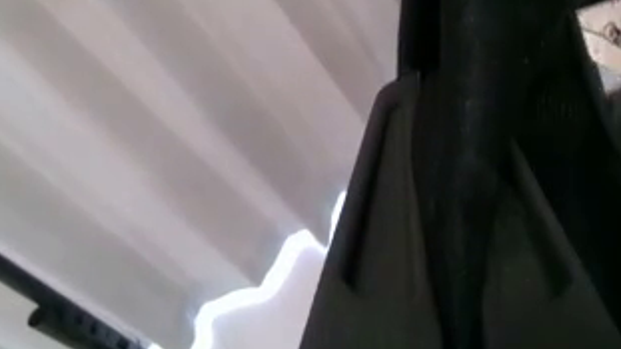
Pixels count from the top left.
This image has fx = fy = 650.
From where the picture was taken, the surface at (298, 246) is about 1.62 m away.
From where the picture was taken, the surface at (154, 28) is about 1.25 m away.
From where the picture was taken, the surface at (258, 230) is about 1.64 m away.
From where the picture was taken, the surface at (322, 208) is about 1.69 m away.
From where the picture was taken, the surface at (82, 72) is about 1.24 m away.
